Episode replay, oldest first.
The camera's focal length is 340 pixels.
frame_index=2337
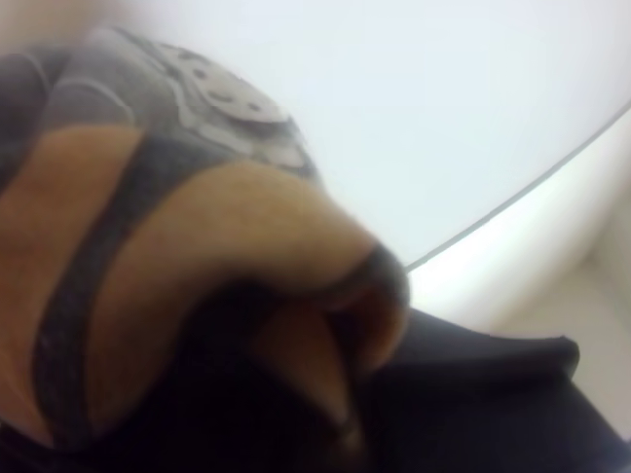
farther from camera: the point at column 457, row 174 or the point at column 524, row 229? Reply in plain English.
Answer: Between the point at column 457, row 174 and the point at column 524, row 229, the one lying at greater depth is the point at column 524, row 229.
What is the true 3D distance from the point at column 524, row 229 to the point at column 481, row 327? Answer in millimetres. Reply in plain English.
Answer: In the real scene, the point at column 524, row 229 and the point at column 481, row 327 are separated by 577 mm, point to point.
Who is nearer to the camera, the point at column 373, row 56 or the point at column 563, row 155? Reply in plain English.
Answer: From the camera's viewpoint, the closer of the point at column 373, row 56 and the point at column 563, row 155 is the point at column 373, row 56.
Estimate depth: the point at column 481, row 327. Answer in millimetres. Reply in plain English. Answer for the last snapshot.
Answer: Seen from the camera, the point at column 481, row 327 lies at a depth of 1082 mm.
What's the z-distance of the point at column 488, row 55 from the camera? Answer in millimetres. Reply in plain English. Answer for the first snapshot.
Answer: The picture puts the point at column 488, row 55 at a depth of 299 mm.
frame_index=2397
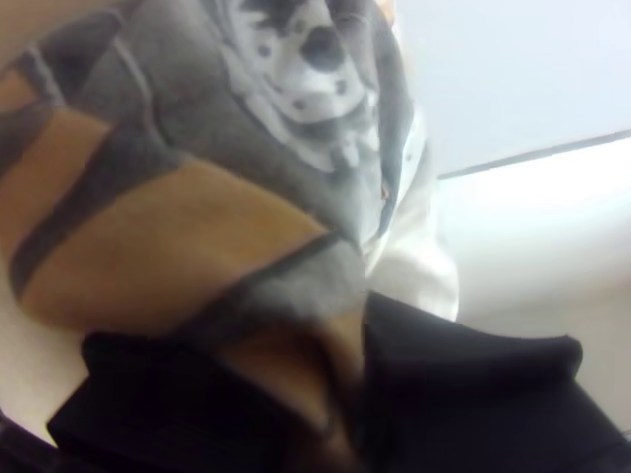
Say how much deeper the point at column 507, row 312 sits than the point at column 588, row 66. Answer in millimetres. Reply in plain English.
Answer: The point at column 507, row 312 is more remote from the camera than the point at column 588, row 66 by 916 mm.
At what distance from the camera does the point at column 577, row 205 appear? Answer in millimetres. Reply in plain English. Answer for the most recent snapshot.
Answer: From where the picture was taken, the point at column 577, row 205 is about 596 mm away.
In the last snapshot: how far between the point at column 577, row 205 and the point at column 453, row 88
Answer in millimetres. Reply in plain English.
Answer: As the crow flies, the point at column 577, row 205 to the point at column 453, row 88 is 463 mm.
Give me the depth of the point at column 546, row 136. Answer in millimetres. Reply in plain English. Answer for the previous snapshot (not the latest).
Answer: By my estimate, the point at column 546, row 136 is 440 mm from the camera.
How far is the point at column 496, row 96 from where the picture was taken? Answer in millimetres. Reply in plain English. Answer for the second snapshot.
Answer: The point at column 496, row 96 appears at a camera distance of 422 mm.
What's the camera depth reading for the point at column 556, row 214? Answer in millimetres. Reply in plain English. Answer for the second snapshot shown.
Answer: The point at column 556, row 214 has a depth from the camera of 640 mm.
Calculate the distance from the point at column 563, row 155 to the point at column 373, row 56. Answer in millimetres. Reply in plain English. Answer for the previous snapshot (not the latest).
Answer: The estimated distance from the point at column 373, row 56 to the point at column 563, row 155 is 483 mm.
